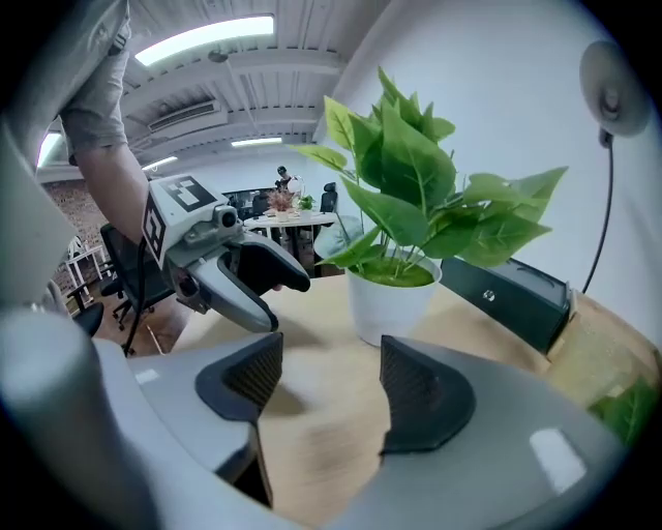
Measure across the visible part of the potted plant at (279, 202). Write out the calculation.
Actual size: about 24.8 cm
Endpoints: (279, 190), (279, 221)
Apparent size = 221 - 190 = 31 px
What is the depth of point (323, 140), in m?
2.830
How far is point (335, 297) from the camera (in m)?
0.272
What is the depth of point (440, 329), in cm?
18.3
